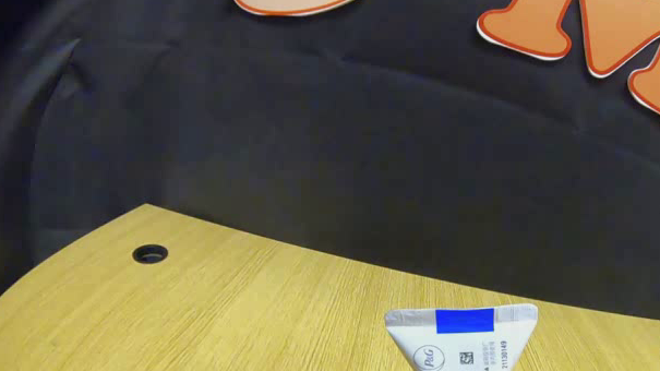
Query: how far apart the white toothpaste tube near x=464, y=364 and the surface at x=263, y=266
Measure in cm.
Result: About 43.3 cm
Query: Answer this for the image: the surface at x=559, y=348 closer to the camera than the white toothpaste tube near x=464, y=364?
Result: No
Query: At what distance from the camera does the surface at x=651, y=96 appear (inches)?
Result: About 12.7 in
